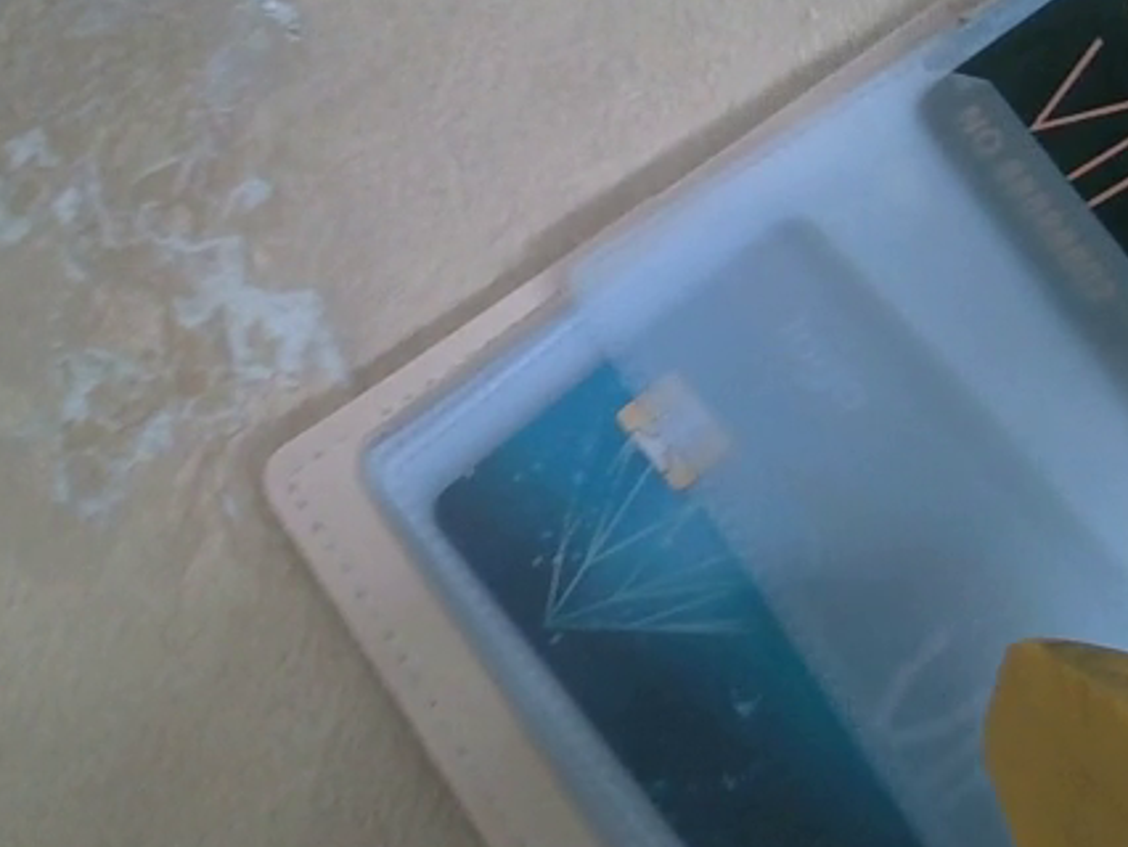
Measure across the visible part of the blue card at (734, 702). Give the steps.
True size ≈ 2.4 cm
Edge pixels: (628, 771), (804, 658)
Size in pixels = √((804 − 628)² + (771 − 658)²) = 209 px
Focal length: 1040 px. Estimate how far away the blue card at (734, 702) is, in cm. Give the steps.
Depth = focal length × true size / size in pixels = 1040 × 2.4 / 209 = 11.9 cm
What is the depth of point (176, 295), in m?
0.133
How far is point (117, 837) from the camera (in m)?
0.124
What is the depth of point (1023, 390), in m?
0.116
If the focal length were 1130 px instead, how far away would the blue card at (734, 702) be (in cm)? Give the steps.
Depth = focal length × true size / size in pixels = 1130 × 2.4 / 209 = 13.0 cm
